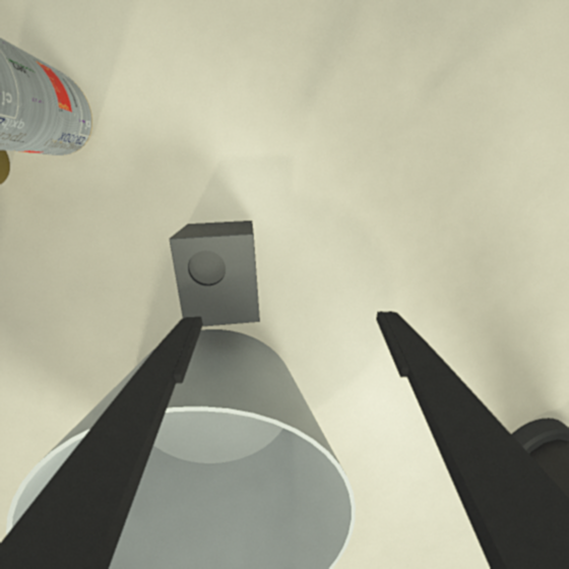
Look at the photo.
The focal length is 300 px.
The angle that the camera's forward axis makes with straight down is 21°.
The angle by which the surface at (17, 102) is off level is 90°.
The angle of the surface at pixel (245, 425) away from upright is 90°.
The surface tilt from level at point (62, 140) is 90°.
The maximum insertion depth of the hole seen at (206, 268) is 0.2 in.
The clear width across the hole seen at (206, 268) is 0.9 in.
